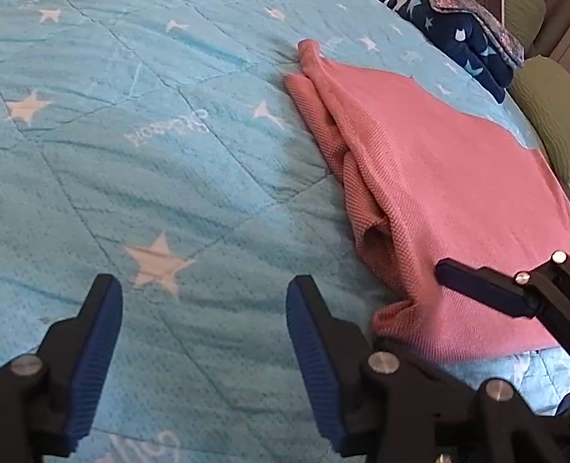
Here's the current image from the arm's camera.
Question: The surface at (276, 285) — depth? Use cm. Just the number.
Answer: 18

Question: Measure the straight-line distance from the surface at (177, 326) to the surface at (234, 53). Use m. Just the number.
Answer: 0.20

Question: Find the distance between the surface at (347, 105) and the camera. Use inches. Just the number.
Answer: 10

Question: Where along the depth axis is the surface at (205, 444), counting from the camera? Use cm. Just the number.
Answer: 12

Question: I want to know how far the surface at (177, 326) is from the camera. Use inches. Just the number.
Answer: 6

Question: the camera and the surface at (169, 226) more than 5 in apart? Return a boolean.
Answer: true

